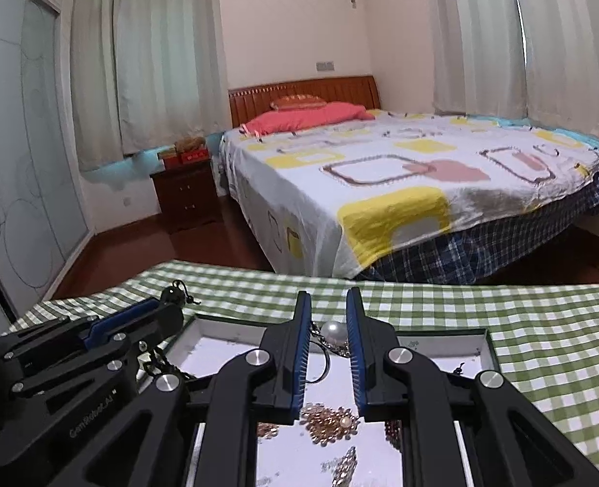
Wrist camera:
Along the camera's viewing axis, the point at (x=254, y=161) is 110.3 centimeters out.
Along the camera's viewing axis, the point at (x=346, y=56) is 239.9 centimeters out.
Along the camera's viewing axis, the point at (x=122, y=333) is 13.0 centimeters out.
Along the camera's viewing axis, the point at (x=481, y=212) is 53.3 centimeters out.
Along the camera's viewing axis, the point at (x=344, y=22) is 224.5 centimeters out.
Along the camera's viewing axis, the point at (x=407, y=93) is 216.9 centimeters out.
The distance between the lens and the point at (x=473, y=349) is 24.8 centimeters.
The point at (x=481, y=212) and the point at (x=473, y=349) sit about 39.1 centimeters from each other.
